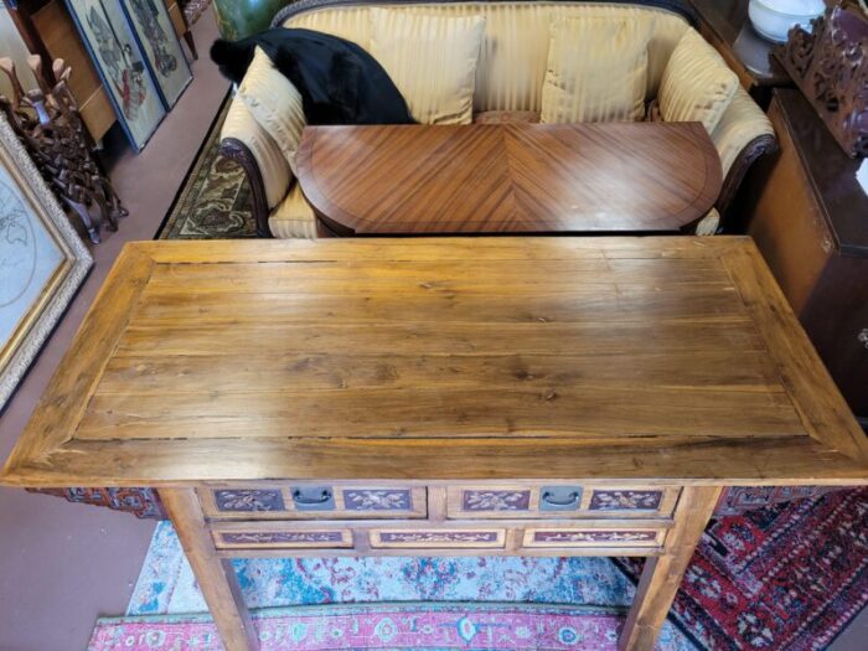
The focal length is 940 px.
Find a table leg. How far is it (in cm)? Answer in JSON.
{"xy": [667, 568], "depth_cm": 185.7}
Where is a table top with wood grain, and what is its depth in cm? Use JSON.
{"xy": [510, 179], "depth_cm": 238.1}
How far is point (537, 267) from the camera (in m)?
2.006
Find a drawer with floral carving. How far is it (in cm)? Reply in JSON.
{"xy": [558, 501], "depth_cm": 173.8}
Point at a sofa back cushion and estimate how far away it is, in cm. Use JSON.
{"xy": [273, 104], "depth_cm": 260.2}
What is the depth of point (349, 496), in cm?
174.0
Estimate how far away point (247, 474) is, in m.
1.650
